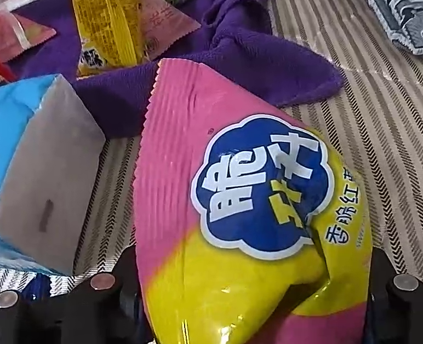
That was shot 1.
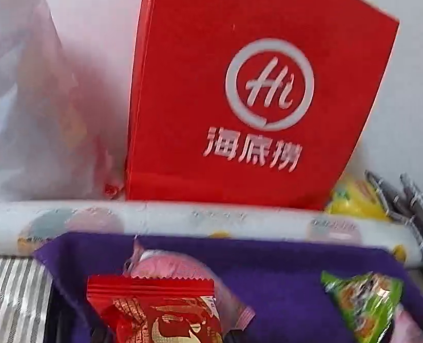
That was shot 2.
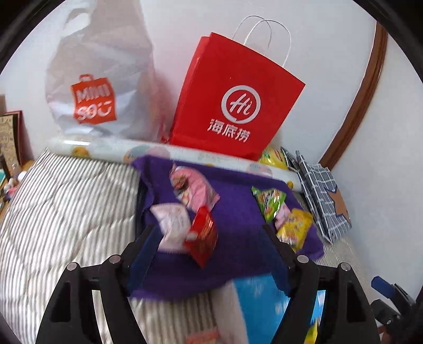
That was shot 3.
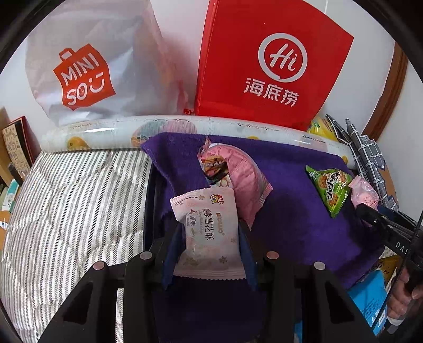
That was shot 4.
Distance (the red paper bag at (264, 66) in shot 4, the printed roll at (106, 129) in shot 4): 23.5 cm.
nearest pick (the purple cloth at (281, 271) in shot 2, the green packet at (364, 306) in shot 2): The green packet.
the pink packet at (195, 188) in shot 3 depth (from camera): 22.7 cm.
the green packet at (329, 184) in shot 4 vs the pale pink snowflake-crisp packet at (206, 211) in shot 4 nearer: The pale pink snowflake-crisp packet.
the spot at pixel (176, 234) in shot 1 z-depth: 8.2 cm.
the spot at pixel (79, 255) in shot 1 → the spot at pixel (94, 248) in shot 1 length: 0.8 cm.
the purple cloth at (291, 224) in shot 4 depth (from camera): 16.8 cm.
